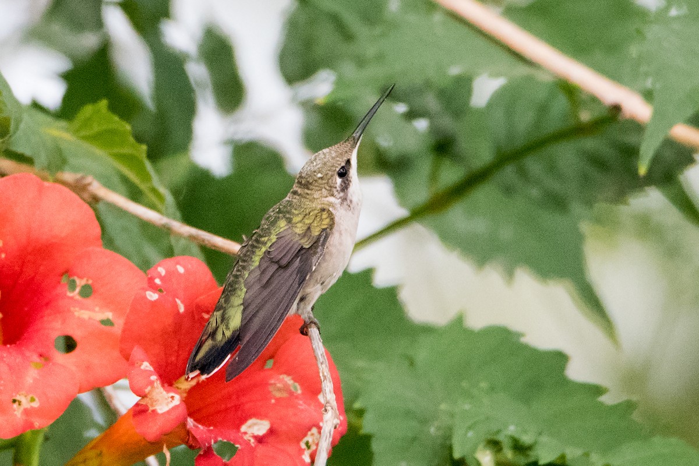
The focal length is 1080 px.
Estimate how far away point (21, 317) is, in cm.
26.1
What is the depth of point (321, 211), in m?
0.280
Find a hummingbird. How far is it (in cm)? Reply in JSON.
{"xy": [286, 259], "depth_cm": 26.1}
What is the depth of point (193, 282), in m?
0.258
